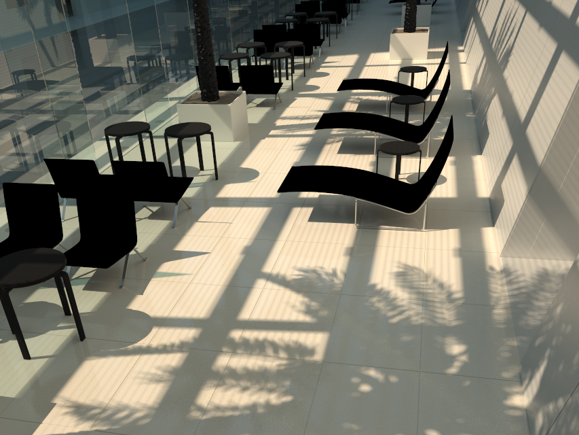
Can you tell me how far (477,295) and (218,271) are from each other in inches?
108

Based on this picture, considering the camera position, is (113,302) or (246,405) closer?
(246,405)

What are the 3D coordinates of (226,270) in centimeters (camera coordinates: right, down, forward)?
(-70, 59, 658)

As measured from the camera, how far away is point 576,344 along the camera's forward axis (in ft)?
12.8

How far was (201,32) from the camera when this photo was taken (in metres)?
10.7

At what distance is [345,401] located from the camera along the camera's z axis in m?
4.55

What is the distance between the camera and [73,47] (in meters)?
8.97

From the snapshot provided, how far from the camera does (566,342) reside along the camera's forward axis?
4.07m

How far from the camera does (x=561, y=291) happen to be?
177 inches

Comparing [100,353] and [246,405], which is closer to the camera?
[246,405]

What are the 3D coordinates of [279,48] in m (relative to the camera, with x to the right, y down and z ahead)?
(-0.31, -5.15, 19.48)

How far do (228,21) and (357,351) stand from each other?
12.5 metres

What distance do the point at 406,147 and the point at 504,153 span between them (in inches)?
51.2

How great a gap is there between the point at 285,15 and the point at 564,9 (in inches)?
571

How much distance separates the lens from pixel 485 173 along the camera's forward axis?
29.2ft

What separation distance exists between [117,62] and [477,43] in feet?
28.4

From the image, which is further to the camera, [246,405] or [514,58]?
[514,58]

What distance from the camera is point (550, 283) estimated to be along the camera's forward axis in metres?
6.08

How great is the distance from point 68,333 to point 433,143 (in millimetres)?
7001

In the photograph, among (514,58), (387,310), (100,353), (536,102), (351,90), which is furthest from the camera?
(351,90)

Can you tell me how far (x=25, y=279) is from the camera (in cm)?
499

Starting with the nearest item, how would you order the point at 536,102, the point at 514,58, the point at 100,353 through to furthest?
the point at 100,353 → the point at 536,102 → the point at 514,58

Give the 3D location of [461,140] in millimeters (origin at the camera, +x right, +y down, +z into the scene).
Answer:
(2900, -1267, 10421)
